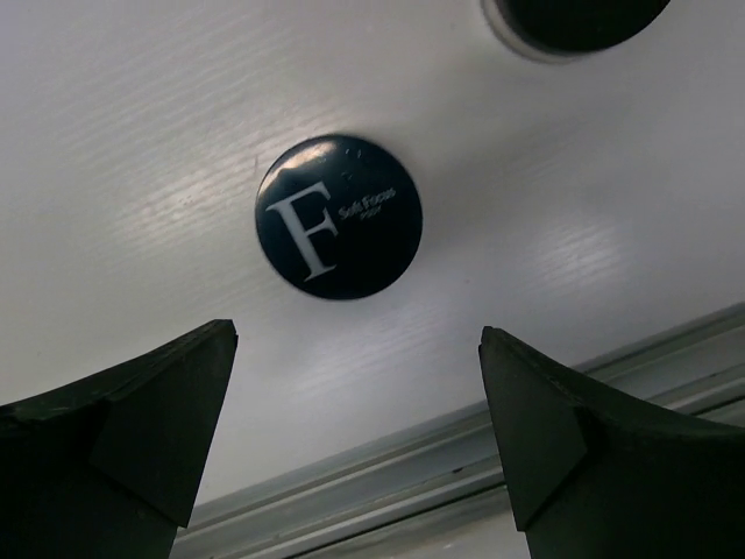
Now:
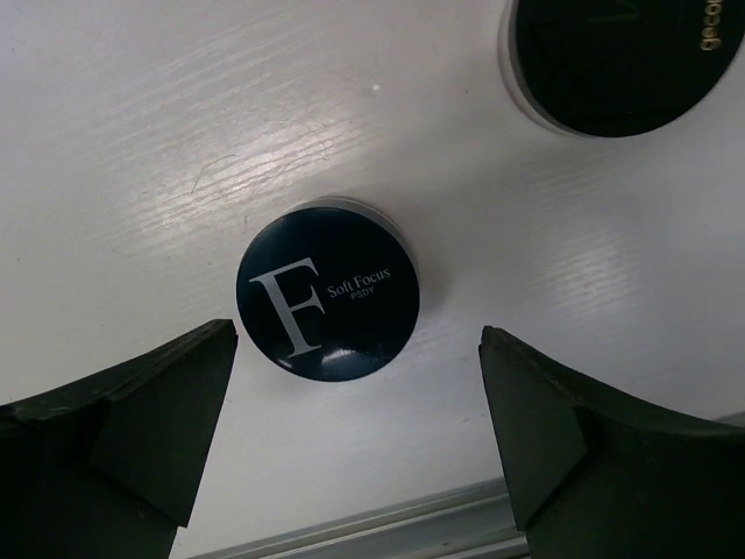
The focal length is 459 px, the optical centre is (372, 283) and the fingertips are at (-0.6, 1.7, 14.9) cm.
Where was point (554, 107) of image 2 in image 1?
[553, 29]
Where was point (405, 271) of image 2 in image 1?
[408, 189]
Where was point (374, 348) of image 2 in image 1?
[383, 265]
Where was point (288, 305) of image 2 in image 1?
[303, 229]
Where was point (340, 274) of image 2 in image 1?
[350, 196]
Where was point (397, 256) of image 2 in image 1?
[401, 176]
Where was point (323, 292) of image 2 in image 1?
[335, 215]
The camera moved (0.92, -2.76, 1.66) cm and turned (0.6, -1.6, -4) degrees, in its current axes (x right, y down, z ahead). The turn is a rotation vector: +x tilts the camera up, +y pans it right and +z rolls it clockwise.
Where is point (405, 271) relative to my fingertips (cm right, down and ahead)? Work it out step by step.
Same point in image 1: (408, 189)
Lens distortion: small
Without the rotation = (408, 189) rotated by (-0.6, 1.6, 4) degrees = (427, 197)
Parallax in y = 197 − 271 = -74 px
Pixels from centre = 197 − 283 = -86 px
Depth = (focal length × move down − pixels from centre × move ahead) / parallax = (459 × (-2.76) − (-86) × 1.66) / (-74) = (-1266.84 − (-142.76)) / (-74) = -1124.08 / (-74) = 15.2 cm
Right of the camera = (x − centre x) × depth / focal length = (405 − 372) × 15.2 / 459 = 1.1 cm
Down from the camera = (y − centre y) × depth / focal length = (271 − 283) × 15.2 / 459 = -0.4 cm
From the fingertips = (right, down, depth) − fingertips = (1.1, -0.4, 15.2) − (-0.6, 1.7, 14.9) = (1.7, -2.1, 0.3) cm
Would closing now pinch that exact spot? no
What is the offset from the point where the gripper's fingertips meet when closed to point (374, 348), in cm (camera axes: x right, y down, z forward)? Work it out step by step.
Same point in image 1: (383, 265)
Lens distortion: small
Without the rotation = (383, 265) rotated by (-0.6, 1.6, 4) degrees = (397, 271)
Parallax in y = 271 − 348 = -77 px
Pixels from centre = 271 − 283 = -12 px
Depth = (focal length × move down − pixels from centre × move ahead) / parallax = (459 × (-2.76) − (-12) × 1.66) / (-77) = (-1266.84 − (-19.92)) / (-77) = -1246.92 / (-77) = 16.2 cm
Right of the camera = (x − centre x) × depth / focal length = (374 − 372) × 16.2 / 459 = 0.1 cm
Down from the camera = (y − centre y) × depth / focal length = (348 − 283) × 16.2 / 459 = 2.3 cm
From the fingertips = (right, down, depth) − fingertips = (0.1, 2.3, 16.2) − (-0.6, 1.7, 14.9) = (0.7, 0.6, 1.3) cm
Would closing now pinch that exact spot? maybe
